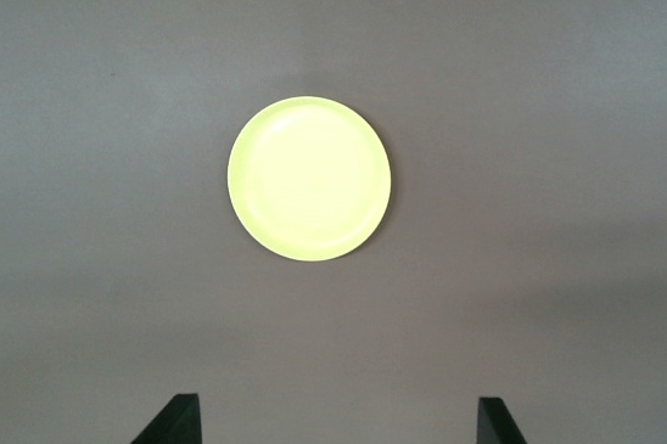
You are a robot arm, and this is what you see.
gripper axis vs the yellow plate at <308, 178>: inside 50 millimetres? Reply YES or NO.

NO

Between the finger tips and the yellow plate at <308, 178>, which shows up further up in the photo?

The yellow plate at <308, 178>.

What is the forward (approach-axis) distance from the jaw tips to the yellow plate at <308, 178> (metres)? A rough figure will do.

About 0.39 metres.

